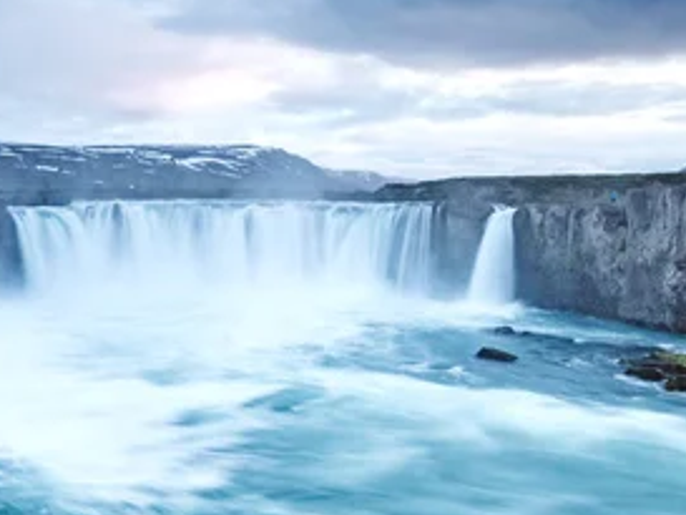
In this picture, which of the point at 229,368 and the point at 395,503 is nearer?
the point at 395,503

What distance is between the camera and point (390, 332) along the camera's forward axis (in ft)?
105

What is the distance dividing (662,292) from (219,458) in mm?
24043

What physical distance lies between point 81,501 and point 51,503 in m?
0.47

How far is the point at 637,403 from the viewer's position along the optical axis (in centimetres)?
2090

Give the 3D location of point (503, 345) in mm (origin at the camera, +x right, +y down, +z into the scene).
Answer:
(5476, 3103, 29013)

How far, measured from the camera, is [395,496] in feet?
45.0

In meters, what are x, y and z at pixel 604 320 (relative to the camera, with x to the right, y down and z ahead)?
(10.85, 2.75, 35.87)

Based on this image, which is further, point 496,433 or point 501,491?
point 496,433

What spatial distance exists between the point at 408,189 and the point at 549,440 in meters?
35.2

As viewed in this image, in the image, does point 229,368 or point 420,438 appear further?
point 229,368

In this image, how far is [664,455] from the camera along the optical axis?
54.7 ft

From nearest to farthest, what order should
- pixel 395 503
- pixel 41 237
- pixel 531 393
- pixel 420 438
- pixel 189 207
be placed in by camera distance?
pixel 395 503, pixel 420 438, pixel 531 393, pixel 41 237, pixel 189 207

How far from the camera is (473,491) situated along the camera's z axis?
1424cm

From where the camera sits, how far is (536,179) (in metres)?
43.0

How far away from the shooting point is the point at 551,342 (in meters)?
29.6

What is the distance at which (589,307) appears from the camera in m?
36.8

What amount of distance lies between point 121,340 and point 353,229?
18.6 metres

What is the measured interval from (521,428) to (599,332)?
14970mm

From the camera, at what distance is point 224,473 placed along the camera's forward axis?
14.2 m

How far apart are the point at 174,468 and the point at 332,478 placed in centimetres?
284

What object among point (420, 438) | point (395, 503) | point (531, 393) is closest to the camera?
point (395, 503)

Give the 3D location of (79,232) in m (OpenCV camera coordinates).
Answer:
(-13.26, -1.25, 40.50)
